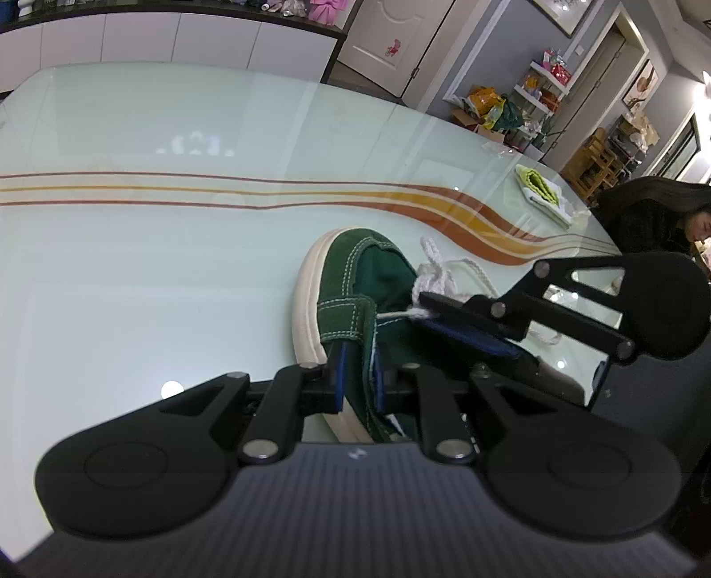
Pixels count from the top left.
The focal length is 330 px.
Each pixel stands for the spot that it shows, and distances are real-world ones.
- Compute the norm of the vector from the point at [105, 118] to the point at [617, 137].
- 4500 mm
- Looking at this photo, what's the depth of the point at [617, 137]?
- 2783 mm
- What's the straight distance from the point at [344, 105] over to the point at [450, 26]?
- 2109 mm
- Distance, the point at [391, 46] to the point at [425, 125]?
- 2172 mm
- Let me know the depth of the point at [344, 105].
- 513 mm
